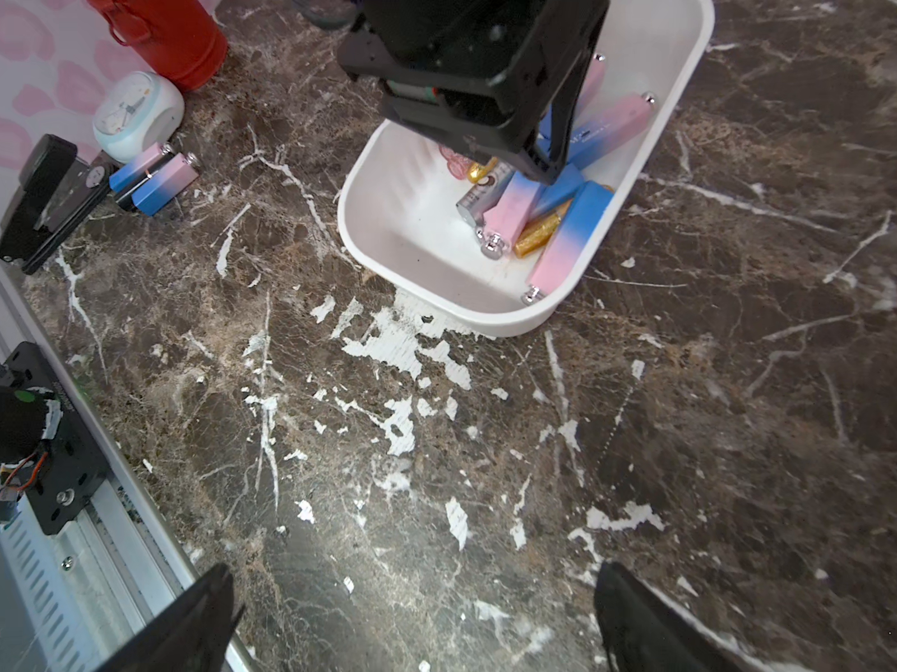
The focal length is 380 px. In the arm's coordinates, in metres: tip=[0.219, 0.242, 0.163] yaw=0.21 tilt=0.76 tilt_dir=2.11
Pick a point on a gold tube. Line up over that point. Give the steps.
Gold tube: at (542, 227)
Spot straight below the gripper: (486, 484)
Gap right in the picture ≈ 0.045 m
Gap up in the picture ≈ 0.160 m
Picture right, in the arm's axes = (cos(yaw), sin(yaw)) = (cos(0.21), sin(0.21)) = (0.978, 0.208)
Picture up, in the arm's axes = (-sin(yaw), cos(yaw)) = (-0.208, 0.978)
Move = gap right × picture right + gap up × picture up = 0.045 × (0.978, 0.208) + 0.160 × (-0.208, 0.978) = (0.011, 0.166) m
Target = tip + move = (0.219, 0.242) + (0.011, 0.166) = (0.230, 0.408) m
Length of the move = √(0.011² + 0.166²) = 0.166 m
Lined up to begin with (within 0.02 m)? 0.166 ≥ 0.02, so no
